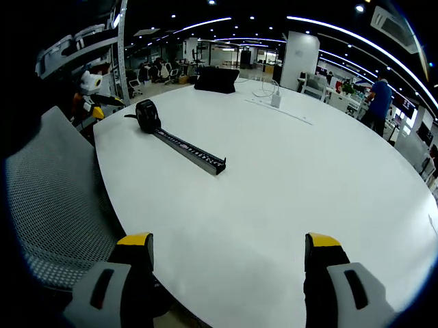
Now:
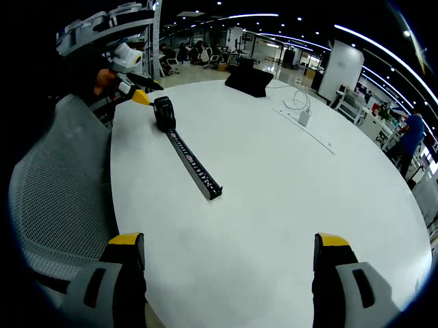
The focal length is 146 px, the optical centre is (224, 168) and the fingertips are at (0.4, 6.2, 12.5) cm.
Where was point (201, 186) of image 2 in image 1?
[203, 165]
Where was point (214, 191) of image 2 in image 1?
[218, 165]
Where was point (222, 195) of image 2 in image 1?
[227, 169]
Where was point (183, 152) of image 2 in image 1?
[176, 143]
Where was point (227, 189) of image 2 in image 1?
[228, 164]
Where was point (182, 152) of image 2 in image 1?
[174, 144]
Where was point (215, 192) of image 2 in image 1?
[219, 166]
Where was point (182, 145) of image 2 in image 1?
[172, 138]
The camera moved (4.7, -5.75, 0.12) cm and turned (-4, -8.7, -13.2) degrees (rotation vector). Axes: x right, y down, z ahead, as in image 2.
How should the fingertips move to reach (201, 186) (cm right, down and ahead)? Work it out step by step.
Same point in image 1: (203, 165)
Lens distortion: small
With the camera's turn undone = (203, 165) rotated by (4, 8.7, 13.2) degrees = (227, 153)
Parallax in y = 153 - 186 = -33 px
Pixels from centre = 153 - 168 = -15 px
Depth = (focal length · move down - pixels from centre · move ahead) / parallax = (146 · (-5.75) - (-15) · 0.12) / (-33) = (-839.5 - (-1.8)) / (-33) = -837.7 / (-33) = 25.4 cm
Right of the camera ≈ -4.0 cm
Down from the camera ≈ 3.3 cm
Offset = (right, down, depth) - fingertips = (-4.0, 3.3, 25.4) - (0.4, 6.2, 12.5) = (-4.4, -2.9, 12.9) cm
Between the fingers? no
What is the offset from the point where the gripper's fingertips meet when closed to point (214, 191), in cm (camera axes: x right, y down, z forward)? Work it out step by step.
Same point in image 1: (218, 165)
Lens distortion: small
With the camera's turn undone = (218, 165) rotated by (4, 8.7, 13.2) degrees = (242, 156)
Parallax in y = 156 - 191 = -35 px
Pixels from centre = 156 - 168 = -12 px
Depth = (focal length · move down - pixels from centre · move ahead) / parallax = (146 · (-5.75) - (-12) · 0.12) / (-35) = (-839.5 - (-1.44)) / (-35) = -838.06 / (-35) = 23.9 cm
Right of the camera = (x - centre x) · depth / focal length = (214 - 224) · 23.9 / 146 = -1.6 cm
Down from the camera = (y - centre y) · depth / focal length = (191 - 168) · 23.9 / 146 = 3.8 cm
Offset = (right, down, depth) - fingertips = (-1.6, 3.8, 23.9) - (0.4, 6.2, 12.5) = (-2.0, -2.4, 11.4) cm
Between the fingers? no
